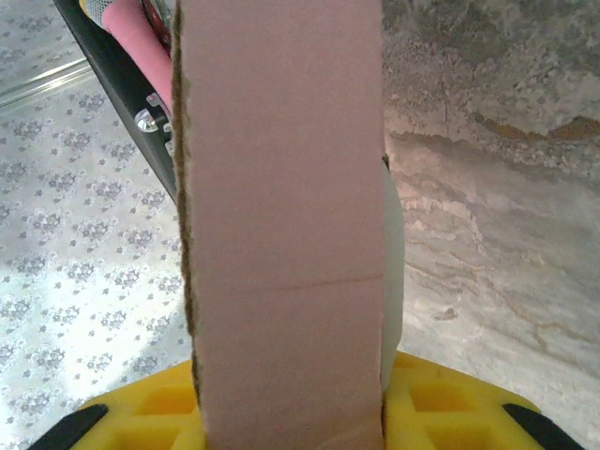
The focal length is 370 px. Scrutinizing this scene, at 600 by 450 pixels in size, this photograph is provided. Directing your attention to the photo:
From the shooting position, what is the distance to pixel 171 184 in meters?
0.456

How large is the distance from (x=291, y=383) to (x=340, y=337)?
10 millimetres

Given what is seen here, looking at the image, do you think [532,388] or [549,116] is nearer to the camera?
[549,116]

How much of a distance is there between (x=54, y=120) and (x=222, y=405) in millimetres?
861

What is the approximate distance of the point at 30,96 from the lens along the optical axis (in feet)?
2.323

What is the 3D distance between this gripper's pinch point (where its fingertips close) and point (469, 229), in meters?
0.081

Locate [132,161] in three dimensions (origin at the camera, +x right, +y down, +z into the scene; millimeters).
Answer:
(-355, -134, 768)

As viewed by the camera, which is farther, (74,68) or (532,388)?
(74,68)

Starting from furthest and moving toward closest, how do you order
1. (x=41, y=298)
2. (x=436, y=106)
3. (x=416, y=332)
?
(x=41, y=298) → (x=416, y=332) → (x=436, y=106)

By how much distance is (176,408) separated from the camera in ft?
0.233

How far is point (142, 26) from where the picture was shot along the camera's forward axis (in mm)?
318

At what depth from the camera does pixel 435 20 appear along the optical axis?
100mm

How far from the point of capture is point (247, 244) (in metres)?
0.052

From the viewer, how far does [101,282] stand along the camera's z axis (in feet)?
2.430

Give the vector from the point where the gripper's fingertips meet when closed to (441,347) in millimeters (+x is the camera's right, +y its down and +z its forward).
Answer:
(80, 35, 117)

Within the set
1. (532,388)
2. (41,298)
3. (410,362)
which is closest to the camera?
(410,362)

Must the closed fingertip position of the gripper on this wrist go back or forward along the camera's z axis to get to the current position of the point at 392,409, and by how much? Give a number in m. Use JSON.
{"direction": "back", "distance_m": 0.031}

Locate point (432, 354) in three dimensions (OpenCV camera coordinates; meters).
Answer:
(0.082, 0.081, 0.227)

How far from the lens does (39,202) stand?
714 mm

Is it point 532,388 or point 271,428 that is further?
point 532,388

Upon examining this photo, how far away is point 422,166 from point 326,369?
0.335 ft

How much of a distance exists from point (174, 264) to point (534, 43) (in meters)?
0.785

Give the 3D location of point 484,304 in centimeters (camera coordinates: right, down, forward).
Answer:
(7.7, 3.3, 15.3)

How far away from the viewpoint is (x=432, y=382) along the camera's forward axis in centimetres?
7.1

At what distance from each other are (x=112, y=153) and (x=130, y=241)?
0.615 ft

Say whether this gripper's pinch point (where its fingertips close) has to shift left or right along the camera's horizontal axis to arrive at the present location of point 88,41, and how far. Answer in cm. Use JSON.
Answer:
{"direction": "left", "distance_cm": 20.6}
